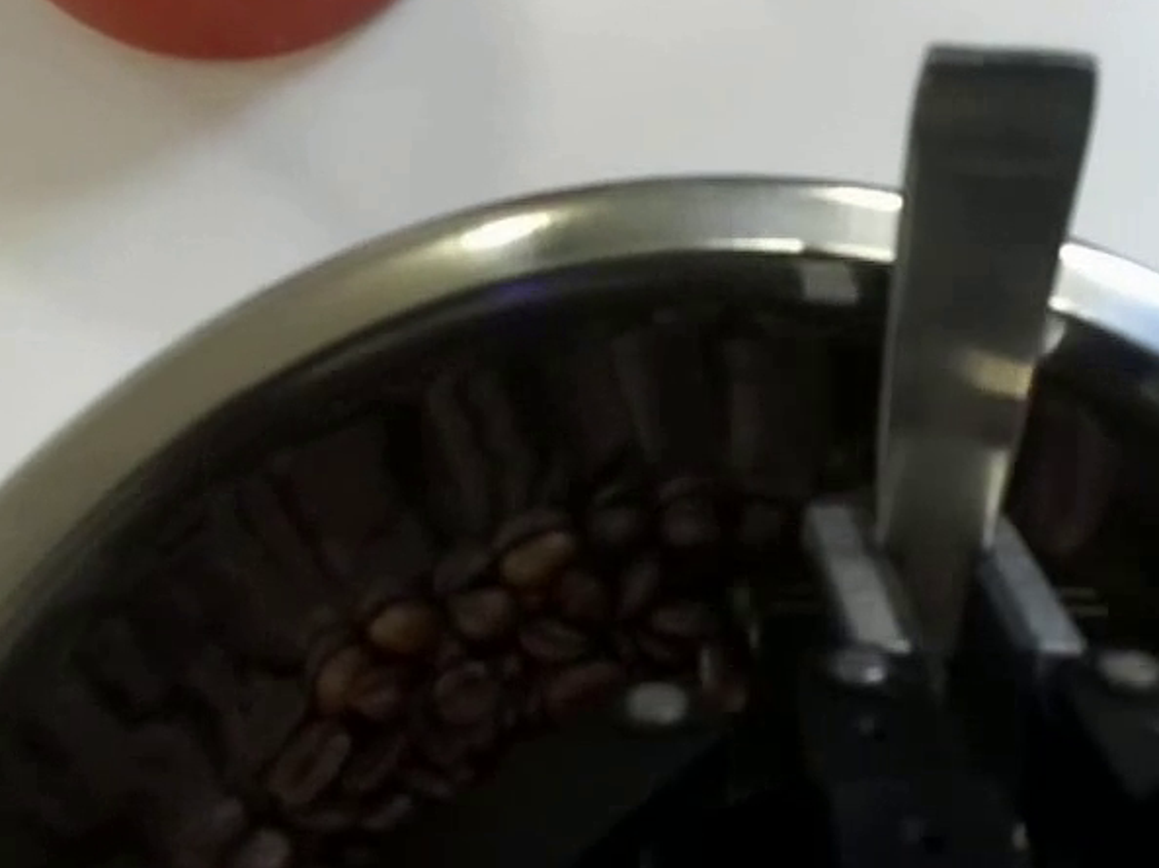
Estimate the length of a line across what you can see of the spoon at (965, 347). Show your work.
True size ≈ 1.5 cm
Endpoints: (886, 333), (1038, 360)
Apparent size = √((1038 − 886)² + (360 − 333)²) = 154 px
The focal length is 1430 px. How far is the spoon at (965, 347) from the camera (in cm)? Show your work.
Depth = focal length × true size / apparent size = 1430 × 1.5 / 154 = 13.9 cm
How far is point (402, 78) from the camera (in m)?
0.234
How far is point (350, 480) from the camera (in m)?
0.179
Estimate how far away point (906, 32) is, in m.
0.238
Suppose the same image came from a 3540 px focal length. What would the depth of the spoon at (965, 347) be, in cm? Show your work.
Depth = focal length × true size / apparent size = 3540 × 1.5 / 154 = 34.5 cm
